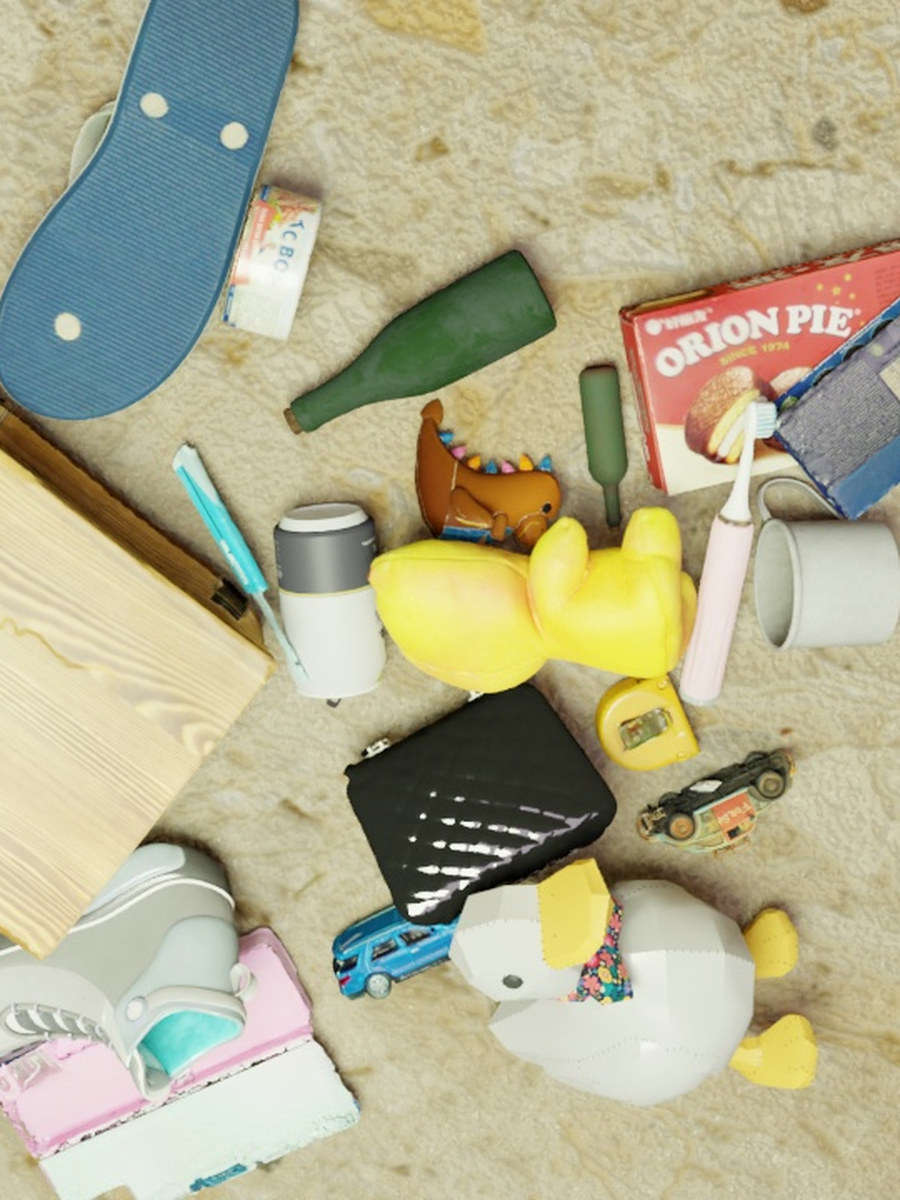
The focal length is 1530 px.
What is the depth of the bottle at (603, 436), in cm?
96.4
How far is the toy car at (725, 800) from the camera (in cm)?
101.7
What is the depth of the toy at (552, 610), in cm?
93.7
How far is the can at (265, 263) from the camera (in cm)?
90.6
